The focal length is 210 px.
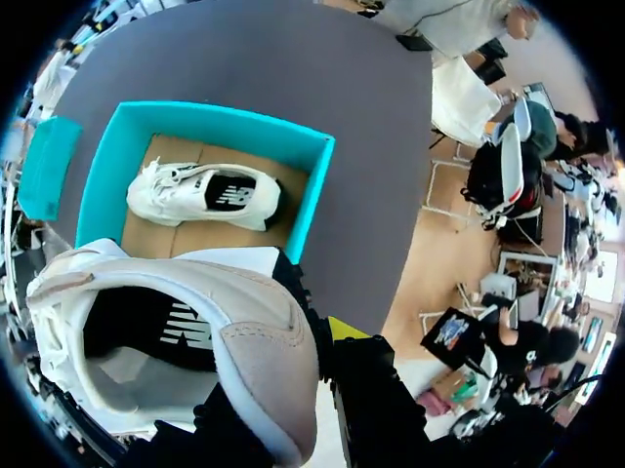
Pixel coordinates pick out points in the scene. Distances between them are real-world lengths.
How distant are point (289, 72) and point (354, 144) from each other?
22.5cm

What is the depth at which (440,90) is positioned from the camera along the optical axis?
81.2 centimetres

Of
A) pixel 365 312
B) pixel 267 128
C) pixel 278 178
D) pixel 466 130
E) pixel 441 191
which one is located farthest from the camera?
pixel 441 191

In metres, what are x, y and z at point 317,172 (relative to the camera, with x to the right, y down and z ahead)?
(0.009, -0.079, 0.233)

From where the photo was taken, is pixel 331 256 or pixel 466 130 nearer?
pixel 331 256

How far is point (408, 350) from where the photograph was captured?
1.274 metres

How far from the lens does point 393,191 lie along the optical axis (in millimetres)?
386

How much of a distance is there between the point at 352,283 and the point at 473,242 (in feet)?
5.143

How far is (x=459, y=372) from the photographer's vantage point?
121.5 cm

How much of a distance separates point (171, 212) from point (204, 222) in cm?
8.6

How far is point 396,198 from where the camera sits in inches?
15.27

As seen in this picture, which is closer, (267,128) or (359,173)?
(267,128)

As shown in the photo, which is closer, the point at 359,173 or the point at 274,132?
the point at 274,132

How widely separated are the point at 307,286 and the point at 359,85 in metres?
0.454

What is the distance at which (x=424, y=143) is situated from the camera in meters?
0.394

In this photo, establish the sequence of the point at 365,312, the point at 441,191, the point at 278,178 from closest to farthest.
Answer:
the point at 278,178 < the point at 365,312 < the point at 441,191

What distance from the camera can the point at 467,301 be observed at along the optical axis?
1.065 meters

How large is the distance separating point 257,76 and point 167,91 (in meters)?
0.226

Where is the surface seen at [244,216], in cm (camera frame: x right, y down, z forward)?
(-8.4, -2.8, 25.5)

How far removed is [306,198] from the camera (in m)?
0.296

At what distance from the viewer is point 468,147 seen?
1.274 m

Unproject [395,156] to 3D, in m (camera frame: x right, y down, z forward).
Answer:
(0.177, -0.174, 0.384)

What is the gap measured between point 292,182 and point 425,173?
297 mm
